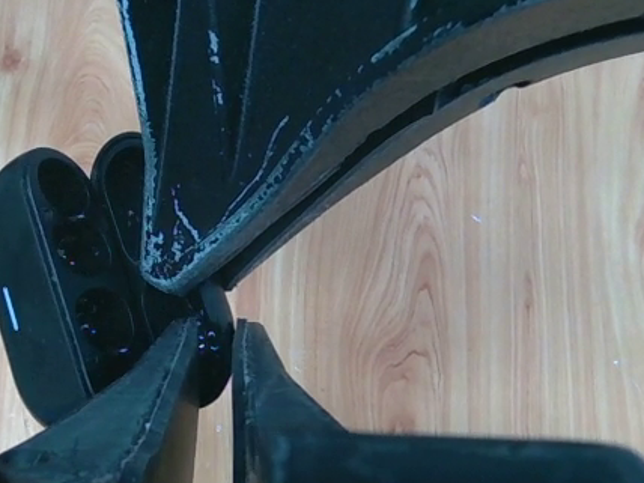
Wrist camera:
Point [51, 246] or point [566, 291]: which one is nearer the camera?
(A) point [566, 291]
(B) point [51, 246]
(B)
Depth to point [500, 100], please.
(A) 44.7 cm
(B) 63.4 cm
(A)
Distance of point [518, 20] from the lens?
(A) 7.6 cm
(B) 3.2 cm
(C) 4.9 cm
(A)
Ranking point [316, 185] and point [486, 316] by distance from the camera, which comes out farther?
(A) point [316, 185]
(B) point [486, 316]
(B)
Estimate the distance between the camera and point [407, 109].
(A) 18.8 cm
(B) 10.3 cm
(C) 62.0 cm
(D) 34.1 cm
(B)
Can you measure point [51, 246] to point [486, 316]?
(A) 22.5 cm
(B) 33.0 cm
(B)
